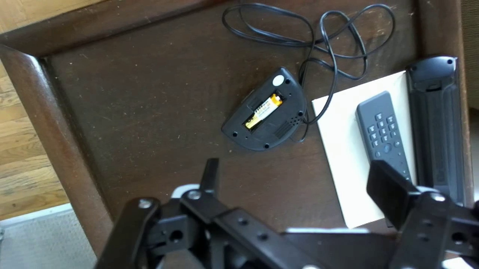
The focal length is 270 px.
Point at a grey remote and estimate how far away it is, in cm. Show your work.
Position in the image: (375, 110)
Endpoints: (364, 144), (400, 135)
Apparent size = √((400 − 364)² + (144 − 135)²) = 37 px
True size ≈ 4.6 cm
Depth = focal length × true size ÷ apparent size = 270 × 4.6 ÷ 37 = 33.6 cm
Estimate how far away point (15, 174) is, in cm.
113.3
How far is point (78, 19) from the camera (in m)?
0.31
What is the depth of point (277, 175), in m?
0.37
